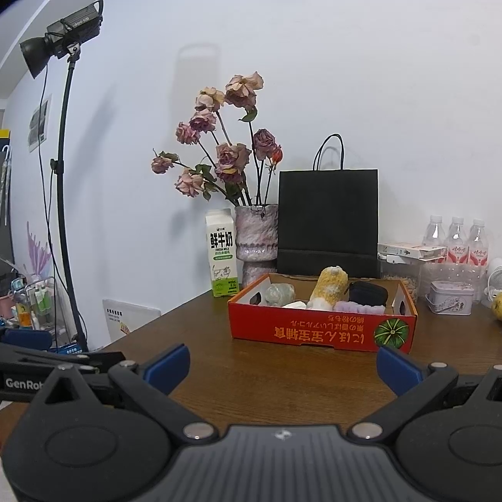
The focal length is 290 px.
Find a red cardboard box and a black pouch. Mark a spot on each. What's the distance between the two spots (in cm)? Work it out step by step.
Red cardboard box: pixel (252, 321), depth ≈ 50.5 cm
Black pouch: pixel (363, 293), depth ≈ 49.5 cm
Offset in the image plane ≈ 20.4 cm
Depth offset = 50.5 - 49.5 = 1.0 cm
Straight-line distance = sqrt(offset in the image plane^2 + depth offset^2) = sqrt(20.4^2 + 1.0^2) = 20.4 cm
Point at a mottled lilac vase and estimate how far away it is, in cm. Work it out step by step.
Position in the image: (256, 222)
Edge pixels: (236, 245), (277, 245)
Size in the image = 277 - 236 = 41 px
Actual size ≈ 10.8 cm
Distance from the camera = focal length * actual size / size in the image = 290 * 10.8 / 41 = 76.4 cm
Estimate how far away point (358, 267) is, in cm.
67.4
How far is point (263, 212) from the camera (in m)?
0.72
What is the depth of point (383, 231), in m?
0.74
